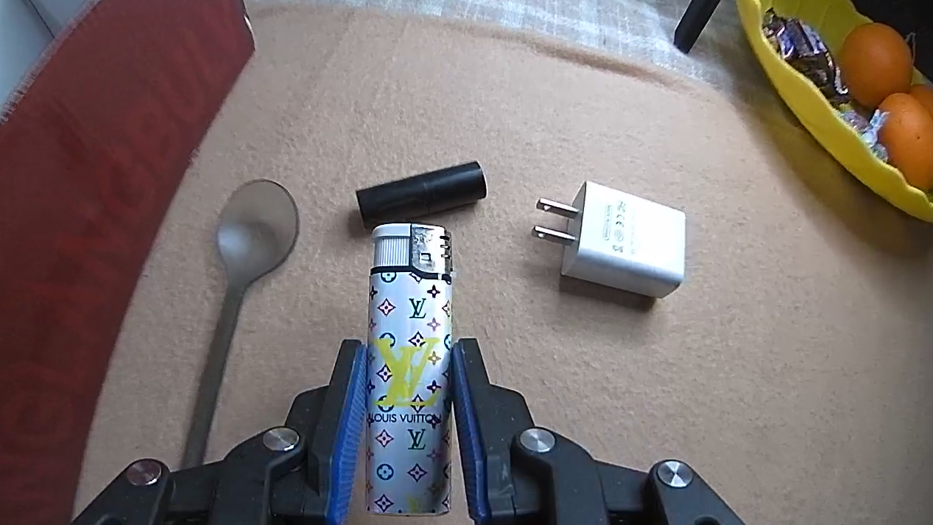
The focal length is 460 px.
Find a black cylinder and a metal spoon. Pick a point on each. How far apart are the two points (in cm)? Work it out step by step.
Black cylinder: pixel (452, 187), depth ≈ 18.2 cm
Metal spoon: pixel (260, 217), depth ≈ 18.3 cm
Gap across the image ≈ 8.0 cm
Depth gap = 18.3 - 18.2 = 0.1 cm
Distance = √(gap across the image² + depth gap²) = √(8.0² + 0.1²) = 8.0 cm
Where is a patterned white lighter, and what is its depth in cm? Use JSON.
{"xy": [407, 407], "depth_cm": 10.7}
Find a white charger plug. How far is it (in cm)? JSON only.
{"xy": [624, 240], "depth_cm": 16.0}
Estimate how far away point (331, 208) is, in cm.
19.5
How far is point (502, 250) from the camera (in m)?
0.185
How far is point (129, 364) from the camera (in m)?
0.166
